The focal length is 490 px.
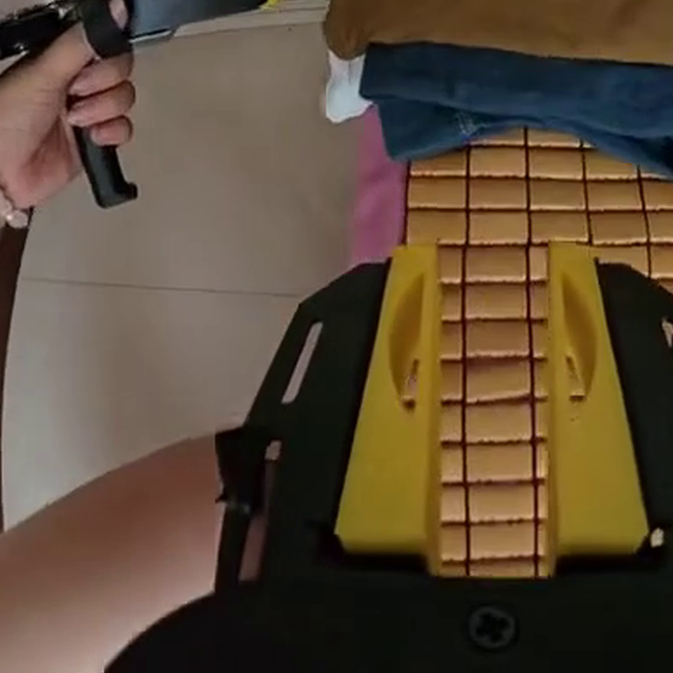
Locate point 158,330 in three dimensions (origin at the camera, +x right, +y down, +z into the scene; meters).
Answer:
(-0.343, -0.003, 0.937)

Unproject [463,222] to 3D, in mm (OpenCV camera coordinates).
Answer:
(77, -69, 285)

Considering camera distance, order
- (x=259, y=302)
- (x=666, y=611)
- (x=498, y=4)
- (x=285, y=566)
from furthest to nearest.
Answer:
(x=259, y=302), (x=498, y=4), (x=285, y=566), (x=666, y=611)

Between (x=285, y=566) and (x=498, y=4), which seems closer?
(x=285, y=566)

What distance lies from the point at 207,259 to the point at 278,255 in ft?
0.47

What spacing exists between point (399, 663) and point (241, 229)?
0.91 meters

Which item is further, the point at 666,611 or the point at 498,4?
the point at 498,4

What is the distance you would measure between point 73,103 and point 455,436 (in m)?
0.30

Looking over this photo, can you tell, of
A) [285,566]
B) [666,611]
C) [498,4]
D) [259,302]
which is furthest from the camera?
[259,302]

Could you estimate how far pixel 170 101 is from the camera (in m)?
0.98

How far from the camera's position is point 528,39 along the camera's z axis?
0.23m

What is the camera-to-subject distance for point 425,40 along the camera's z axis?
25.6 centimetres

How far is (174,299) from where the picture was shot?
36.72 inches

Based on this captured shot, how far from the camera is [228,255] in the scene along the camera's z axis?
91.1 cm

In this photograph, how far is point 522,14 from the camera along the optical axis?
0.764 ft

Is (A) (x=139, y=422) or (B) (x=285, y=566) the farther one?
(A) (x=139, y=422)

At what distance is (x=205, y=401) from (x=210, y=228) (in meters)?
0.32

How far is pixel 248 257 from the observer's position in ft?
2.95

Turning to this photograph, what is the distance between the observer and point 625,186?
0.858 ft

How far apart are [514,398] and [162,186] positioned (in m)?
0.90

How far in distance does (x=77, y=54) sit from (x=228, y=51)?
860 mm

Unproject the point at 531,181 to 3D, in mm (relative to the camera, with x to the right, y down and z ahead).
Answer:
(121, -98, 278)

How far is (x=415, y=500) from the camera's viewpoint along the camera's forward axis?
2.71 inches
